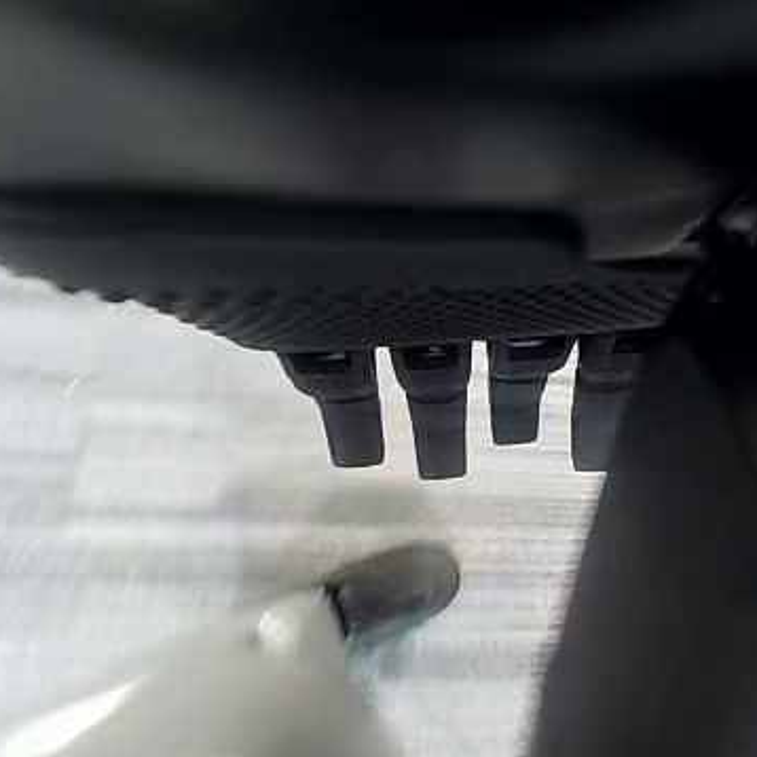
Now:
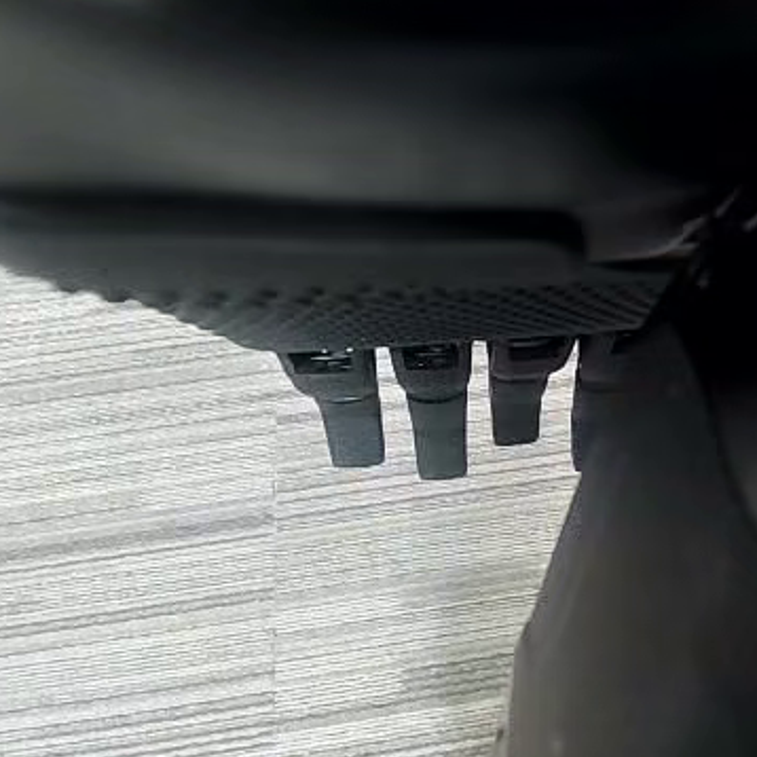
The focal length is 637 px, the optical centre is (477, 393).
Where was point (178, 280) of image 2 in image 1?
on the gripper
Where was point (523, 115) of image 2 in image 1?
on the gripper
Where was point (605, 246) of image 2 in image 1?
on the gripper
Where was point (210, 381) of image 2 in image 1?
hidden
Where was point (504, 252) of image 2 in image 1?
on the gripper
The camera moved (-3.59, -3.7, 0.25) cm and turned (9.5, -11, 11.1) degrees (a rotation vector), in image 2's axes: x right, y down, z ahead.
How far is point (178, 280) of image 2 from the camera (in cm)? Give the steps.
In image 1: it moves with the camera, so can't triangulate
Depth ≈ 6.9 cm
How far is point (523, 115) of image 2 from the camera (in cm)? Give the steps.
In image 1: it moves with the camera, so can't triangulate
Depth ≈ 5.4 cm
